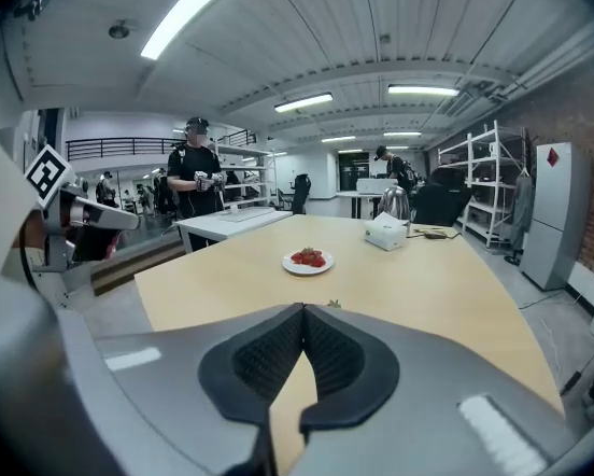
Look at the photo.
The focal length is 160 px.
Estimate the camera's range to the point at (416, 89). 1.57 metres
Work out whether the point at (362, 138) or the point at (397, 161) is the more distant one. the point at (362, 138)
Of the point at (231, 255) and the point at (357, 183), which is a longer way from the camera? the point at (357, 183)
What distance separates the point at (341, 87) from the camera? 2.33 metres
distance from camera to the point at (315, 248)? 0.59 metres
